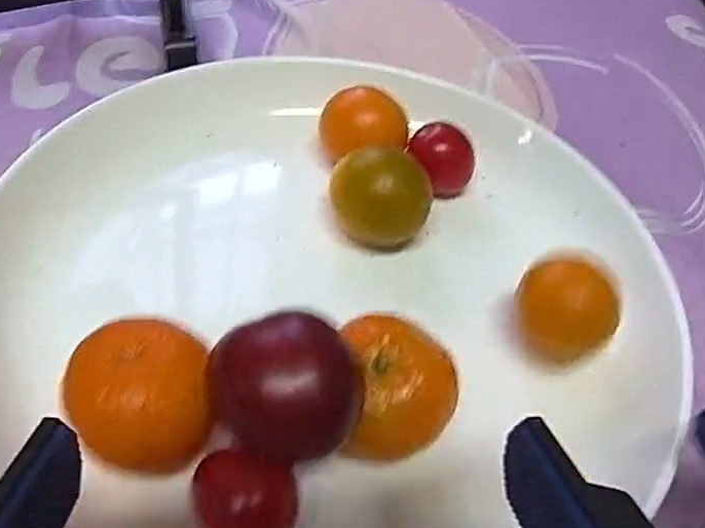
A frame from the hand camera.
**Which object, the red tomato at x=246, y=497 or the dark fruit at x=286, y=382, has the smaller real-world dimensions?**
the red tomato

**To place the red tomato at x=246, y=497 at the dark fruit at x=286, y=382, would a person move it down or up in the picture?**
up

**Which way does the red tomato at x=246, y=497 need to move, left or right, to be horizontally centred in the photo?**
right

